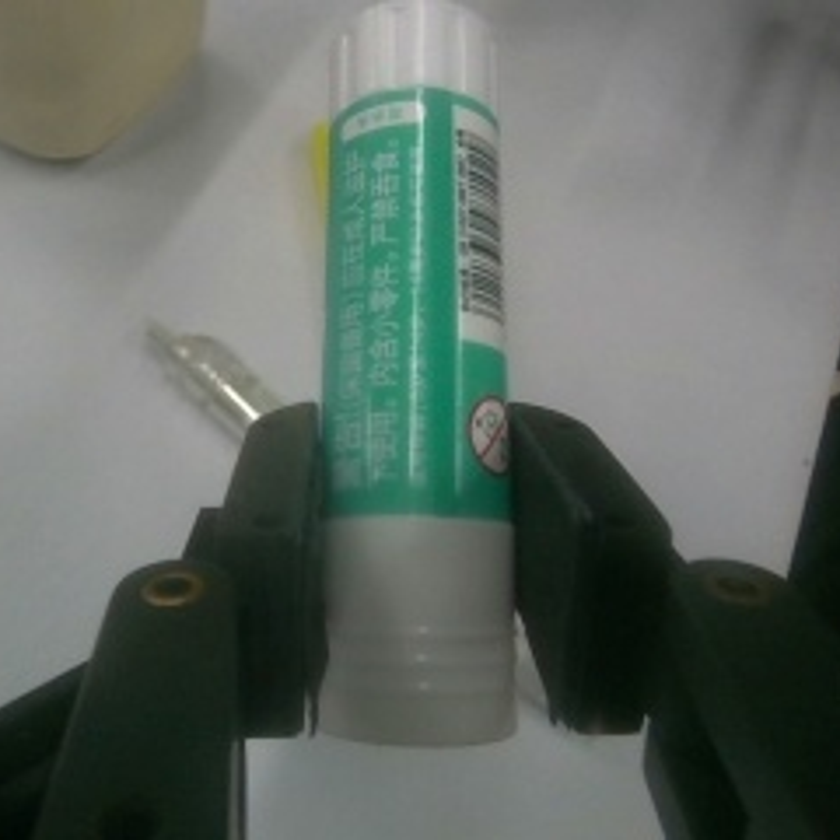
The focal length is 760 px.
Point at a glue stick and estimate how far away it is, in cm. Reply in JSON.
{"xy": [418, 561], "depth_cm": 8.8}
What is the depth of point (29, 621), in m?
0.170
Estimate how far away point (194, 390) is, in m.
0.198
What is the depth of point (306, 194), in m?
0.236
